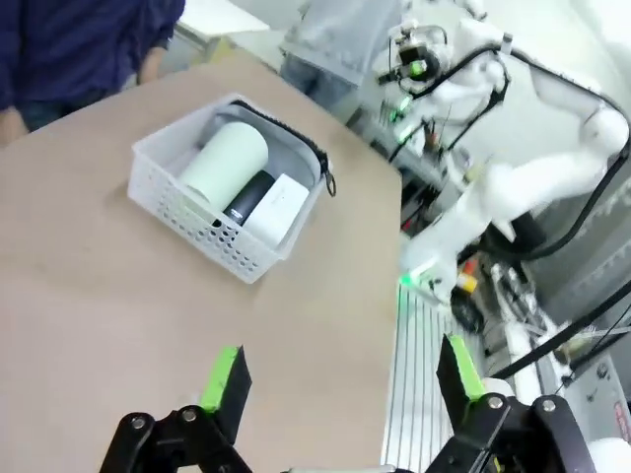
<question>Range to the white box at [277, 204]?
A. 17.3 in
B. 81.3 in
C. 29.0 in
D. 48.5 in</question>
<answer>A</answer>
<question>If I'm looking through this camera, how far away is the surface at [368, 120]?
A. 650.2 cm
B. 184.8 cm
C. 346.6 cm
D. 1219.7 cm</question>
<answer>B</answer>
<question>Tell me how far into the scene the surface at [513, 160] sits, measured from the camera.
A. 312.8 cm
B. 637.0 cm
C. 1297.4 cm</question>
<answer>A</answer>
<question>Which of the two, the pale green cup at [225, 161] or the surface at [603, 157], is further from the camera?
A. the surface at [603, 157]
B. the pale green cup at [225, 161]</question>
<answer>A</answer>
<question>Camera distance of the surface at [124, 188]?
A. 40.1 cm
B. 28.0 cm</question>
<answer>A</answer>
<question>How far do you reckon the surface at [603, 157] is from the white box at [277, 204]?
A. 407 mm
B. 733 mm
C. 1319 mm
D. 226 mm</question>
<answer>B</answer>
